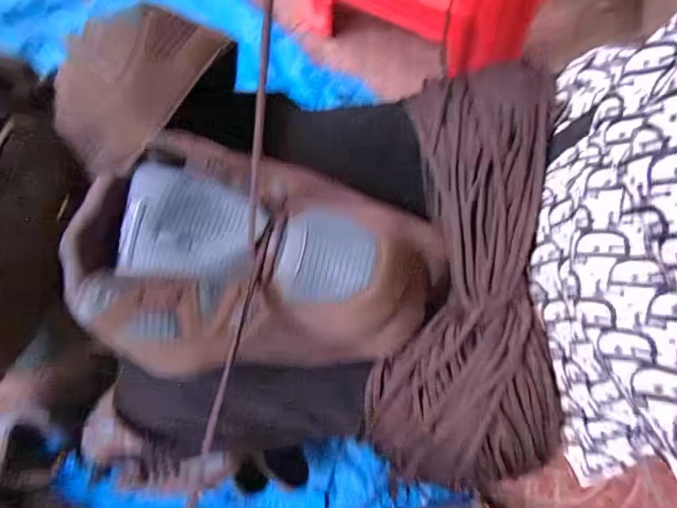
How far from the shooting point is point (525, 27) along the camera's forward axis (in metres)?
0.778

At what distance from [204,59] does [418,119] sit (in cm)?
18.4

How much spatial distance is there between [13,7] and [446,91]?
926 millimetres

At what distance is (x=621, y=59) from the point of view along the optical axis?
356 mm

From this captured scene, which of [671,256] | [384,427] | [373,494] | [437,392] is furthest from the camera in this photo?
[373,494]

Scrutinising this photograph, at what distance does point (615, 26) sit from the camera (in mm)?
788

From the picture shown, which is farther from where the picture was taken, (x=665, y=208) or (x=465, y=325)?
(x=465, y=325)

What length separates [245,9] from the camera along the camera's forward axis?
790 mm

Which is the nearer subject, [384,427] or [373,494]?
[384,427]

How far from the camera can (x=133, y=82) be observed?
0.286 meters

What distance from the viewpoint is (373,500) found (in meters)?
0.678

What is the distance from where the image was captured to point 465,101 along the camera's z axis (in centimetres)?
38.3

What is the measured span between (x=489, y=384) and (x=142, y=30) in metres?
0.340

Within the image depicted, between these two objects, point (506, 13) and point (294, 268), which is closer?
point (294, 268)

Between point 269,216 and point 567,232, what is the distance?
207mm

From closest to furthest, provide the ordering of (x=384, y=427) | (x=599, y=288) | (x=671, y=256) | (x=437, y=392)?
(x=671, y=256), (x=599, y=288), (x=437, y=392), (x=384, y=427)

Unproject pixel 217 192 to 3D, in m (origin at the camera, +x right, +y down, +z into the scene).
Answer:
(-0.081, -0.042, 0.296)

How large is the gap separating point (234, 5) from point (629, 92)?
74.8 cm

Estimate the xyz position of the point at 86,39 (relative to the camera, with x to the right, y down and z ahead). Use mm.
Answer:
(-159, -135, 278)

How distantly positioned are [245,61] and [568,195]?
0.655 m

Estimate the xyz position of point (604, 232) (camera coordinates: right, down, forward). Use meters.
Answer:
(0.159, -0.013, 0.264)

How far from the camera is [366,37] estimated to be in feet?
2.709

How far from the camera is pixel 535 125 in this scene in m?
0.354
